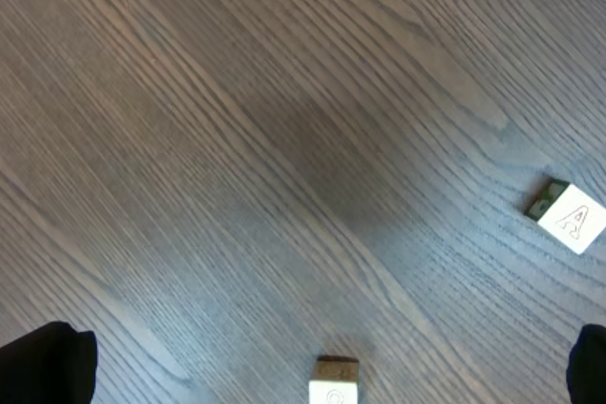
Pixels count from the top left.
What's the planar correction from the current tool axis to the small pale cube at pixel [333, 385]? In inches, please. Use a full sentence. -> The sideways and vertical offset from the gripper's axis to the small pale cube at pixel [333, 385] is 0.5 inches to the right and 6.9 inches down.
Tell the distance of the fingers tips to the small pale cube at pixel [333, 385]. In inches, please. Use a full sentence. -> The separation between the fingertips and the small pale cube at pixel [333, 385] measures 9.0 inches.
